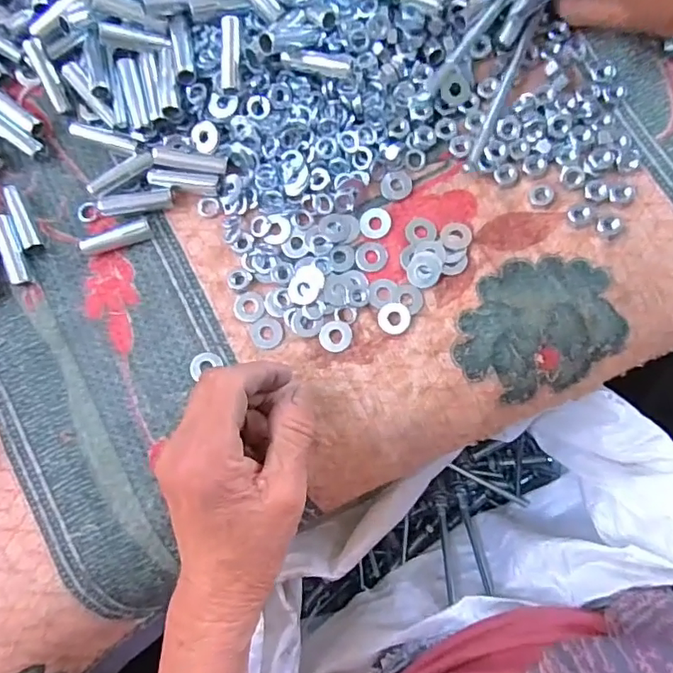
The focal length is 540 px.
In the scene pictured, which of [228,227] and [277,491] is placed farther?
[228,227]

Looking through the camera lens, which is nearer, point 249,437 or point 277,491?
point 277,491

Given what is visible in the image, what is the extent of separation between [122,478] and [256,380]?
107mm

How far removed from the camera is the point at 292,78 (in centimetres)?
32.1

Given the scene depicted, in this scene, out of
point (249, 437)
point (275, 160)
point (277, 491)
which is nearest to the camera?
point (277, 491)

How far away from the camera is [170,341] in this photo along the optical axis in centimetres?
32.2

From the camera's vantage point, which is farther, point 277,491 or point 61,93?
point 61,93

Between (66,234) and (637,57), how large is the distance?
0.367m

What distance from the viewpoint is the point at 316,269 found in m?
0.321

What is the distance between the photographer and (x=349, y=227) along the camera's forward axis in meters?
0.327

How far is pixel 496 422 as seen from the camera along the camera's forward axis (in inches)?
12.77

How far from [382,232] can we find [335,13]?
5.04 inches

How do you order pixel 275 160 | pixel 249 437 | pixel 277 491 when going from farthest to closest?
1. pixel 275 160
2. pixel 249 437
3. pixel 277 491

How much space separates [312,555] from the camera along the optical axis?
0.347 meters

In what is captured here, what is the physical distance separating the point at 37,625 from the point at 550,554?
1.058 ft

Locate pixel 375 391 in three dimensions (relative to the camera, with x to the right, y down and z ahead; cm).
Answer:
(2.2, 3.1, 30.9)

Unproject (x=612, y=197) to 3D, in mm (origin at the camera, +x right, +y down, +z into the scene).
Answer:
(160, -81, 314)

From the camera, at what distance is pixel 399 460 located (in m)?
0.324

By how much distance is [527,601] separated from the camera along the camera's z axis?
37.8 cm

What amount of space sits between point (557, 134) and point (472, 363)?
14.5 centimetres

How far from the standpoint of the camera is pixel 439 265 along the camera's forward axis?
0.319 m

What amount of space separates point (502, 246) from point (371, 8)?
16.2 centimetres

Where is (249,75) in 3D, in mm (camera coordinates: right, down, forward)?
(-52, -154, 318)
